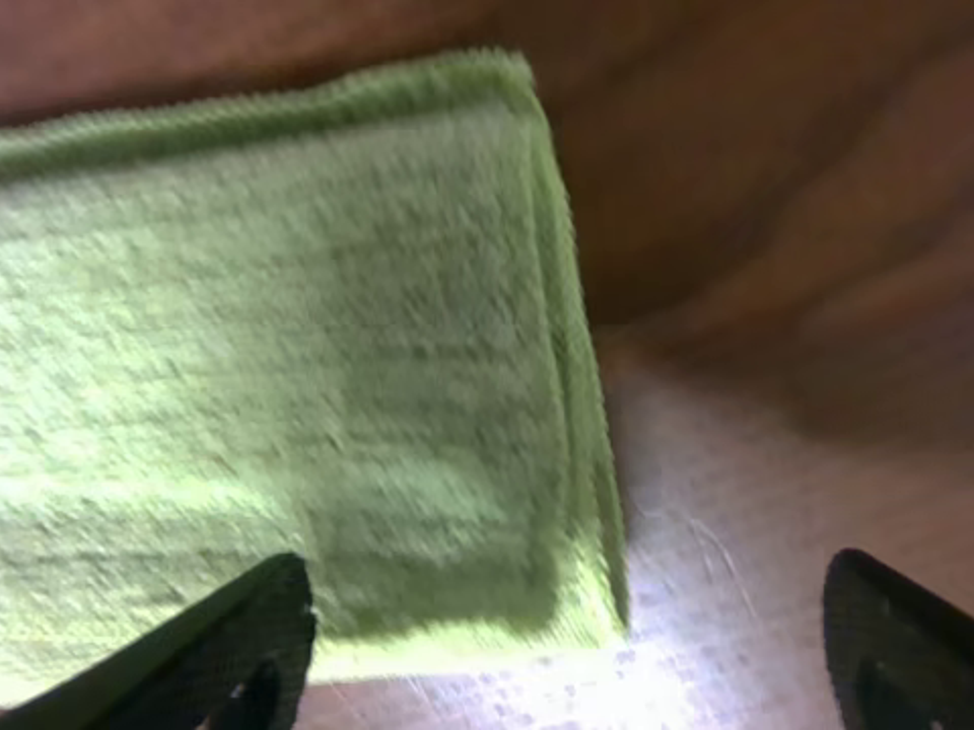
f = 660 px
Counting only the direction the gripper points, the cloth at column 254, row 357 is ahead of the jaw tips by 3.4 centimeters.
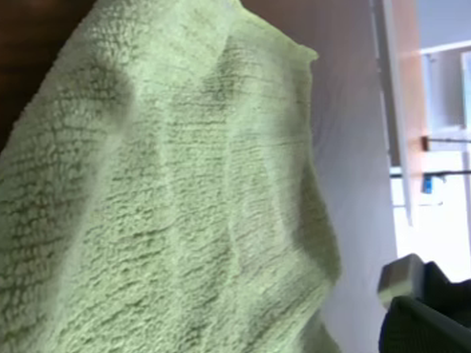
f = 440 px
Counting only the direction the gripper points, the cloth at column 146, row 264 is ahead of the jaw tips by 4.7 centimeters.
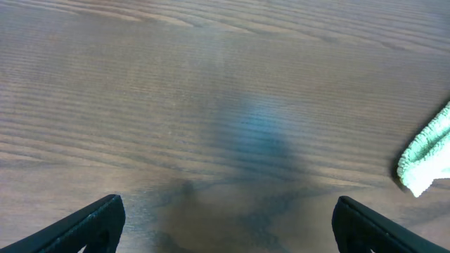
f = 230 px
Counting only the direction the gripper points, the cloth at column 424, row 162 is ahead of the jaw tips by 10.2 centimeters.
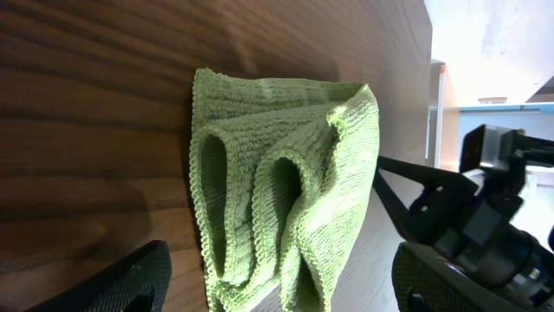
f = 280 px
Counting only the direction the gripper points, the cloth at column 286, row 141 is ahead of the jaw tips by 3.2 centimeters.
